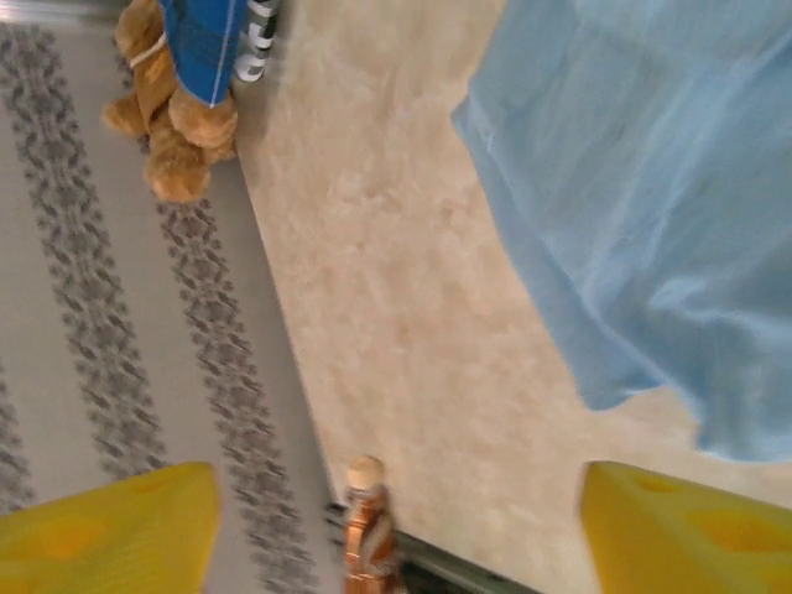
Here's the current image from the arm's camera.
move to the small brown bottle at (369, 526) in tool frame ... left by 0.03 metres, down by 0.33 metres, forward by 0.26 metres
